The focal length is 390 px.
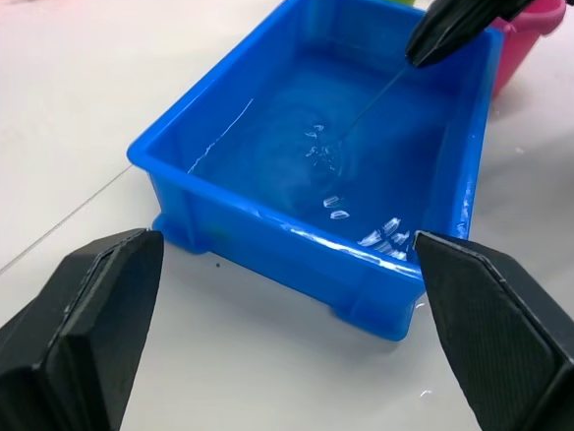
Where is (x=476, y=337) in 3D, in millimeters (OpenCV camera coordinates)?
(36, 23, 73)

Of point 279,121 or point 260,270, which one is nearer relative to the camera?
point 260,270

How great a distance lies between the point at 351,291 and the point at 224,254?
0.09 metres

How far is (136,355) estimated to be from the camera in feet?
0.26

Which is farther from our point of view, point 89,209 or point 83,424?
point 89,209

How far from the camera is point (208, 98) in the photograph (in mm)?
277

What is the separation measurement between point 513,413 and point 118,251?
0.07 meters

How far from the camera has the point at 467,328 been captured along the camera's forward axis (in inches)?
2.99

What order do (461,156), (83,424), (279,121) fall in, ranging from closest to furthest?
(83,424)
(461,156)
(279,121)

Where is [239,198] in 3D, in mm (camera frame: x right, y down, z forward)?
(-26, -9, 204)

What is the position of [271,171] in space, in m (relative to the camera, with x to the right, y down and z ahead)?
(-0.013, -0.036, 0.318)

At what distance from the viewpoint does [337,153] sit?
1.099 feet

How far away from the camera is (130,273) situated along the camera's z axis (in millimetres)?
74

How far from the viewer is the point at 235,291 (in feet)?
0.86

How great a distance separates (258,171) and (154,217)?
0.09m

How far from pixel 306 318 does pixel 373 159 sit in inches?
5.96

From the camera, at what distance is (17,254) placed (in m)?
0.28

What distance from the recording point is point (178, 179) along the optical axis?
20.8cm

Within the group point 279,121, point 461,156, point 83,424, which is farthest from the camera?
point 279,121

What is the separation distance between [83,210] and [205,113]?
125 millimetres

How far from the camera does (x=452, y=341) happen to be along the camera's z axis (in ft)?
0.27

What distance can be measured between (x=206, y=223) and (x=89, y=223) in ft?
0.38

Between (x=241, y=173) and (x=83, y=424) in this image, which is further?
(x=241, y=173)
